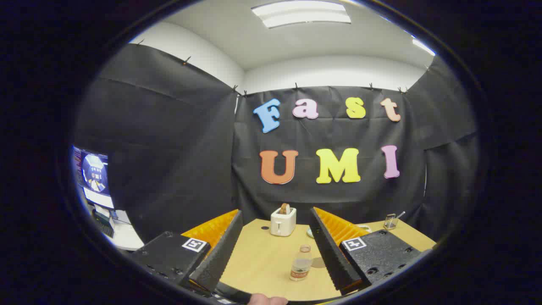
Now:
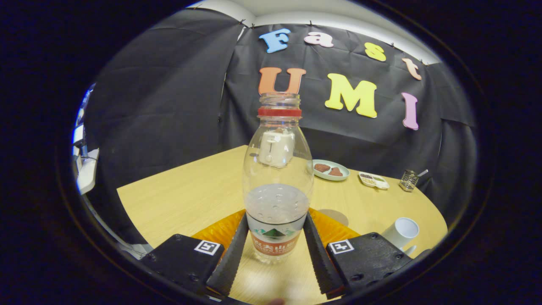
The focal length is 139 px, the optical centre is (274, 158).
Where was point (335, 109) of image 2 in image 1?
[325, 183]
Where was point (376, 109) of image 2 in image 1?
[359, 172]
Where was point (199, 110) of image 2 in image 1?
[214, 192]
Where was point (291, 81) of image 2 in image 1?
[287, 164]
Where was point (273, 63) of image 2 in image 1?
[270, 145]
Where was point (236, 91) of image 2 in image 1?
[243, 174]
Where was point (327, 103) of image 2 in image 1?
[318, 180]
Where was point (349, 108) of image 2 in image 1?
[337, 180]
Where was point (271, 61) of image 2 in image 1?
[268, 142]
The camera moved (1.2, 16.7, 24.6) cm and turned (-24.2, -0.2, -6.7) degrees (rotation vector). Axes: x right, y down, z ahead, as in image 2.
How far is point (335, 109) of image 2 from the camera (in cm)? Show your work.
Same point in image 1: (325, 183)
Lens distortion: too large to triangulate
Depth ≈ 69.7 cm
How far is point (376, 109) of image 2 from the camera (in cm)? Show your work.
Same point in image 1: (359, 172)
Lens distortion: too large to triangulate
Depth ≈ 62.8 cm
